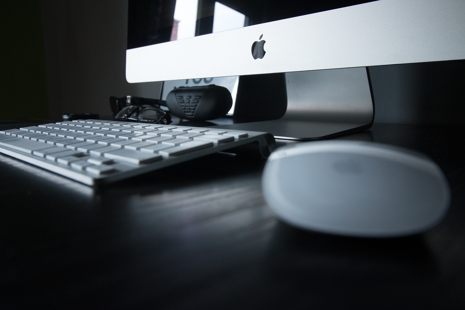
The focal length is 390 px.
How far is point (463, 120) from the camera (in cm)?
55.3
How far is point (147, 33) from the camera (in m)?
0.598
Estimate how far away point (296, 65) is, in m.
0.425
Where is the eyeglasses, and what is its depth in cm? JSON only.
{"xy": [140, 110], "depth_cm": 58.3}
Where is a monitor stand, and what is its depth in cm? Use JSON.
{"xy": [306, 103], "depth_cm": 55.4}
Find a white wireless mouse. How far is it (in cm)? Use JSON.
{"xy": [355, 189], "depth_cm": 21.4}
